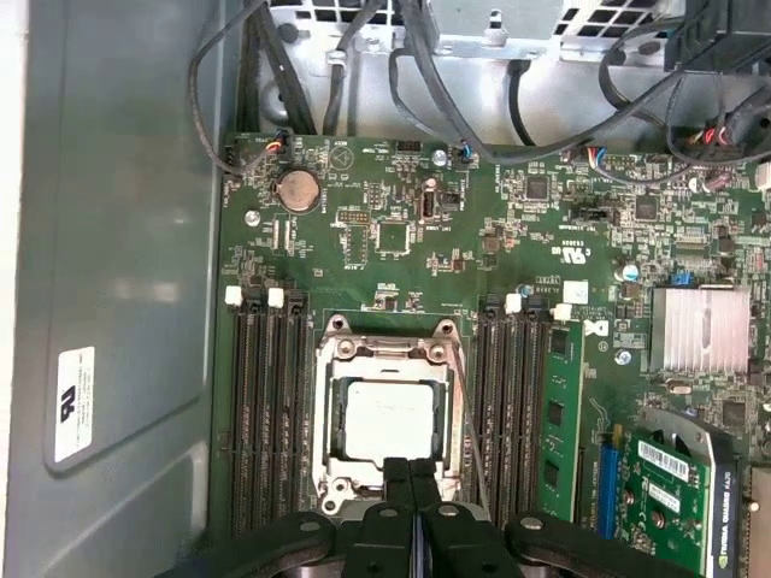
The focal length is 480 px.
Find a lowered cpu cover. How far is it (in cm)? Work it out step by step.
Position in the image: (386, 352)
Edges: (313, 415), (466, 419)
Size in pixels = √((466 - 313)² + (419 - 415)²) = 153 px
Physical size ≈ 7.8 cm
Distance from the camera = focal length · physical size / size in pixels = 480 · 7.8 / 153 = 24.5 cm
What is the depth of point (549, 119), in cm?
26.0
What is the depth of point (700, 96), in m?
0.259
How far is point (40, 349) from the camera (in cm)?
11.9
